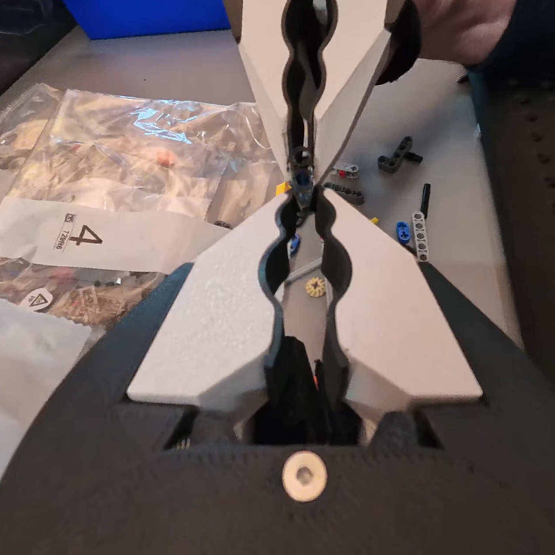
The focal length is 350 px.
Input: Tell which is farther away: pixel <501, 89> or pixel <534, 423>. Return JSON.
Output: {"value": "pixel <501, 89>"}
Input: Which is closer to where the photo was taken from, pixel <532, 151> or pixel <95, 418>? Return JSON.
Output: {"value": "pixel <95, 418>"}
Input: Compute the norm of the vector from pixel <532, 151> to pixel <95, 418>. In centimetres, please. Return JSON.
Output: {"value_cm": 27}
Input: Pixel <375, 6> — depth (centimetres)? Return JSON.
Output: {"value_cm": 12}
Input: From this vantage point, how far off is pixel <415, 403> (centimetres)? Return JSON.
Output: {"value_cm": 6}
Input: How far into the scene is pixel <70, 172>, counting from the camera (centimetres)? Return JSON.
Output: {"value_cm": 25}
